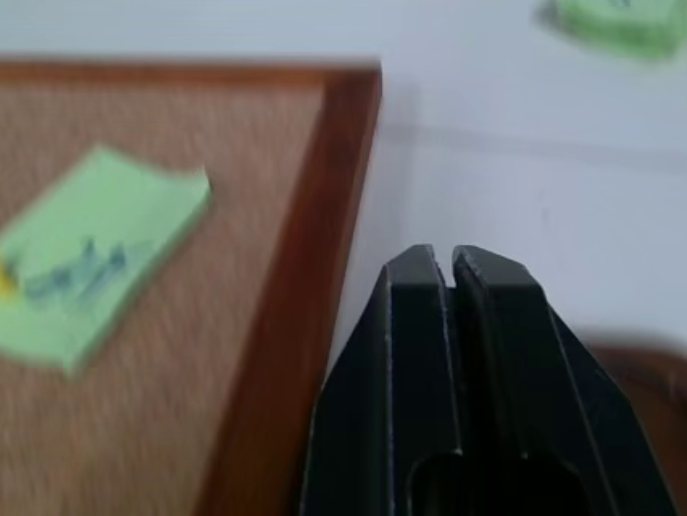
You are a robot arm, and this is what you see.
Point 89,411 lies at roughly 15.3 cm from the camera.
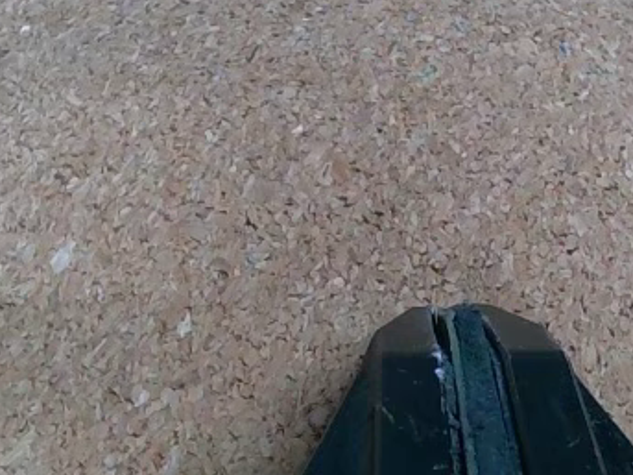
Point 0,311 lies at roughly 11.6 cm from the camera.
